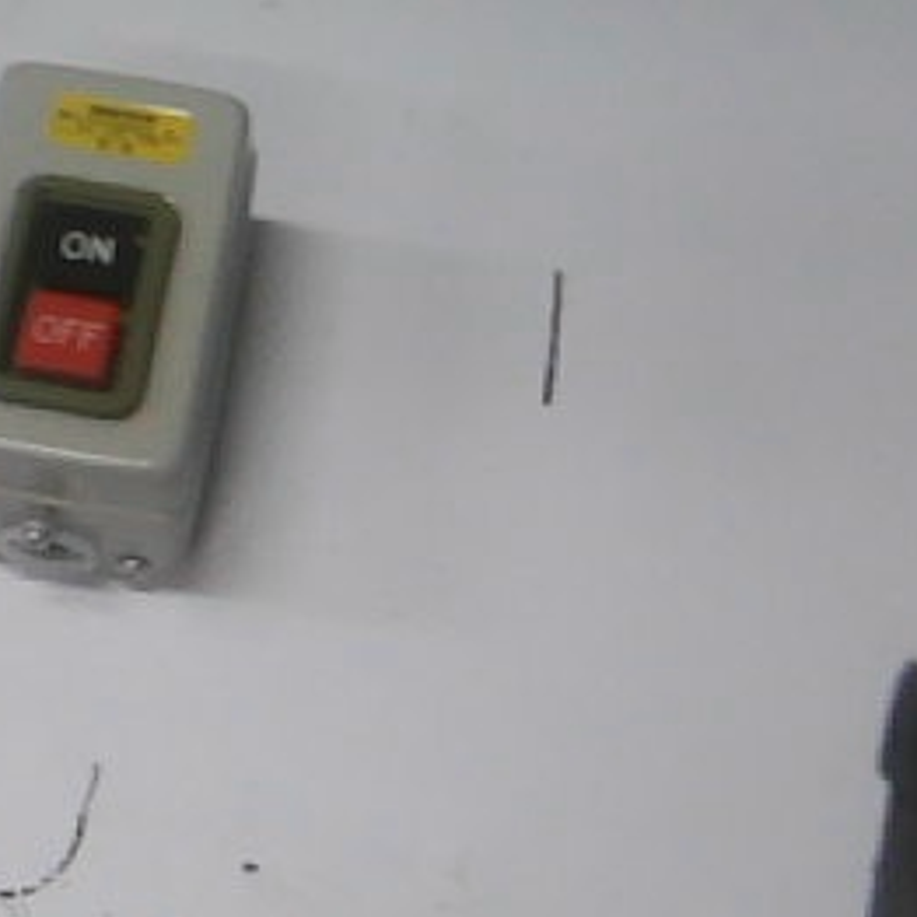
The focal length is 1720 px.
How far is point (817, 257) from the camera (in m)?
0.419
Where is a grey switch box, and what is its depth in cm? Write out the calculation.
Pixel: (71, 372)
Edges: (35, 570), (127, 78)
Apparent size = sqrt((127 - 35)^2 + (570 - 78)^2) = 501 px
Actual size ≈ 10.5 cm
Distance = focal length * actual size / apparent size = 1720 * 10.5 / 501 = 36.0 cm
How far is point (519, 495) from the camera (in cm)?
38.2
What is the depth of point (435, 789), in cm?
34.7
